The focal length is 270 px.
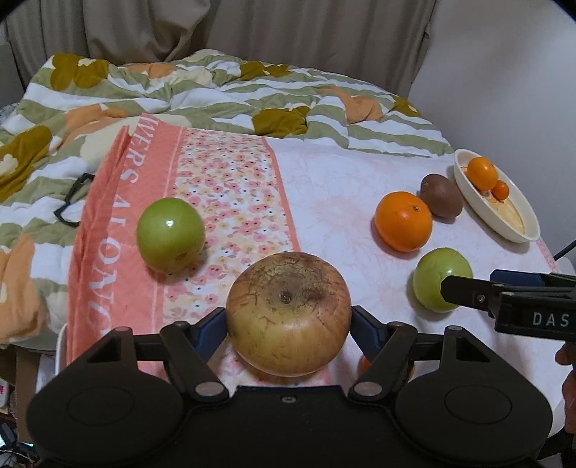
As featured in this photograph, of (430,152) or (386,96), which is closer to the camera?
(430,152)

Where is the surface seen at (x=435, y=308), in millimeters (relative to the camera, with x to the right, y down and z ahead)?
(120, 47, 193)

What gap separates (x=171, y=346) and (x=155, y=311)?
0.102 m

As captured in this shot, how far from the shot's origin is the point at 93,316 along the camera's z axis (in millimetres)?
147

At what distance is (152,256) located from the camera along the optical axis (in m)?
0.162

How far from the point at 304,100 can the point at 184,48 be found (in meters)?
0.684

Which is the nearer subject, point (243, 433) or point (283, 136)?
point (243, 433)

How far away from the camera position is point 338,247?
0.772 ft

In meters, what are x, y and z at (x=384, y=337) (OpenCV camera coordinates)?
(0.041, 0.037, 0.106)

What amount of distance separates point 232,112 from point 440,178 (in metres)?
0.592

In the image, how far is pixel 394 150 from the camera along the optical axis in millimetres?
748

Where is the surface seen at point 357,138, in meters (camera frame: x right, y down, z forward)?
(0.213, -0.348, 0.761)

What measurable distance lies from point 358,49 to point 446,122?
24.31 inches

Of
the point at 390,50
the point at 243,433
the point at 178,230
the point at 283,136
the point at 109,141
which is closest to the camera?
the point at 243,433

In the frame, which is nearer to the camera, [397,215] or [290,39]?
[397,215]

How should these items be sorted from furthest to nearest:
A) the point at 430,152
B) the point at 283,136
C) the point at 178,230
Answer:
the point at 430,152 > the point at 283,136 > the point at 178,230

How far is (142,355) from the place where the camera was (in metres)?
0.089

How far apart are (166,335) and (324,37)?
1476 millimetres

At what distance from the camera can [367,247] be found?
24.3cm

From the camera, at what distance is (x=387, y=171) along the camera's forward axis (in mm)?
325

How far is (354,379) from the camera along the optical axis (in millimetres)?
170

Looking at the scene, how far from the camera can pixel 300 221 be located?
24.4 centimetres

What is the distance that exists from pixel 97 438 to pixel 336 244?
22.3cm
